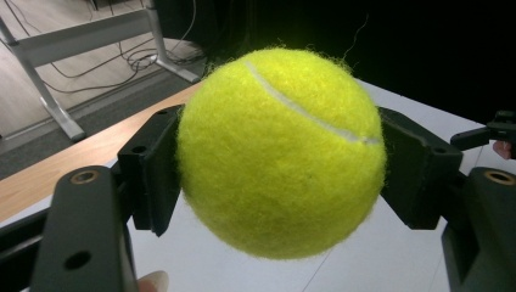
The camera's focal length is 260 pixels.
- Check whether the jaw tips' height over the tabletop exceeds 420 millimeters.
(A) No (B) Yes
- (A)
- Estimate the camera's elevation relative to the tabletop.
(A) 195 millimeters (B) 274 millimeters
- (B)
